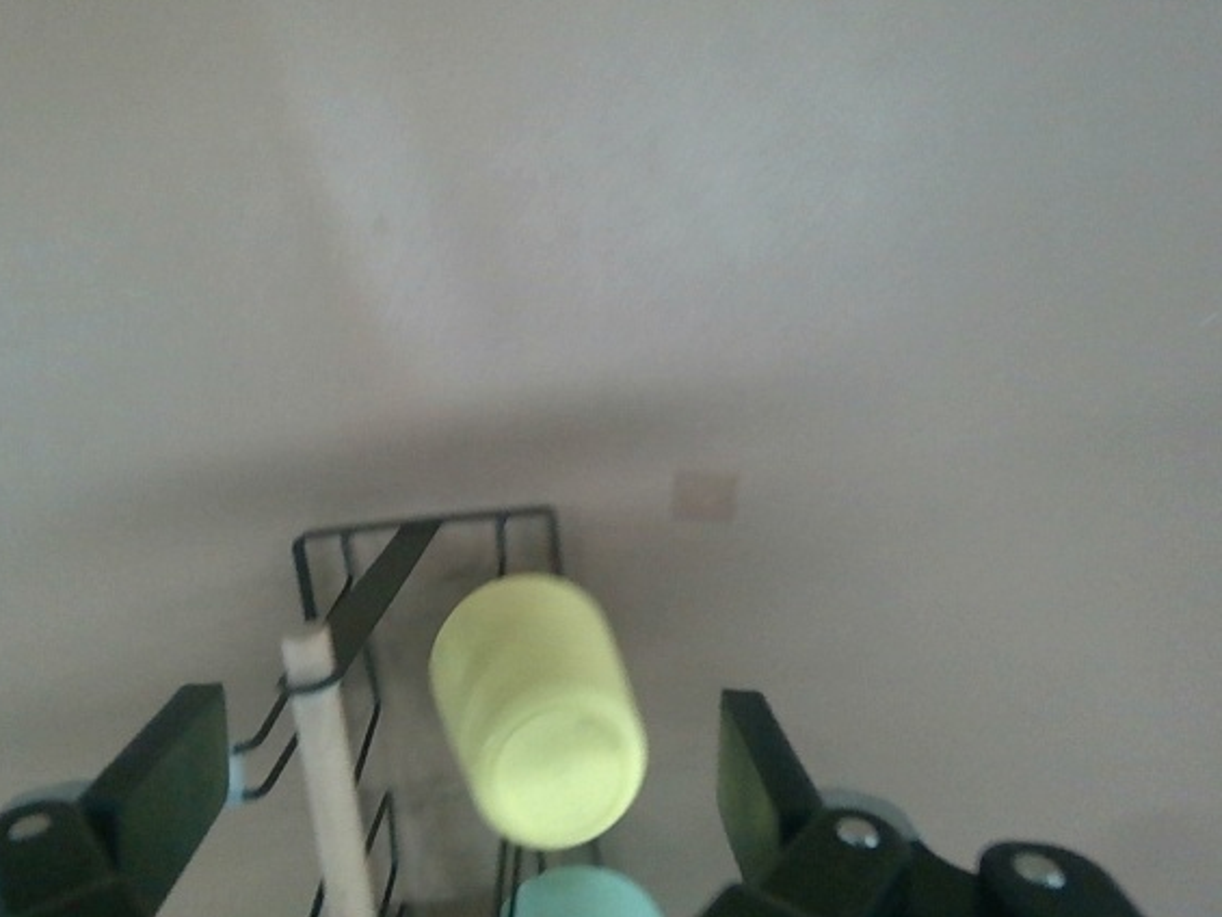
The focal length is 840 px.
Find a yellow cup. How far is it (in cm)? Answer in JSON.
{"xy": [535, 703], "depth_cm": 26.8}
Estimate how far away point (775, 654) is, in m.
0.41
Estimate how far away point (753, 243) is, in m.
0.39
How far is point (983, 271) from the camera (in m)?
0.38
